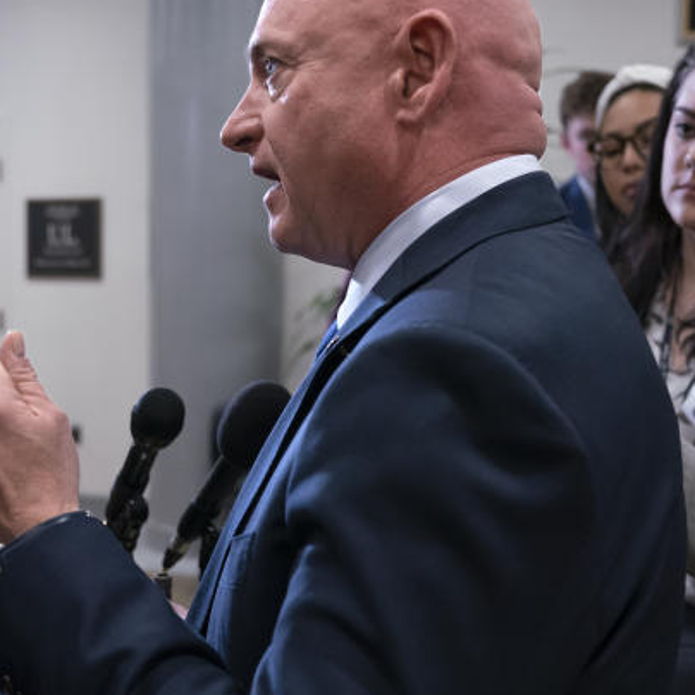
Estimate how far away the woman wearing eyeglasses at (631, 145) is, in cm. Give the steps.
Edges: (650, 63), (603, 245)
True size ≈ 39.3 cm
Size in pixels = √((650 − 603)² + (245 − 63)²) = 188 px
Focal length ≈ 1040 px
Distance = focal length × true size ÷ size in pixels = 1040 × 39.3 ÷ 188 = 217.4 cm
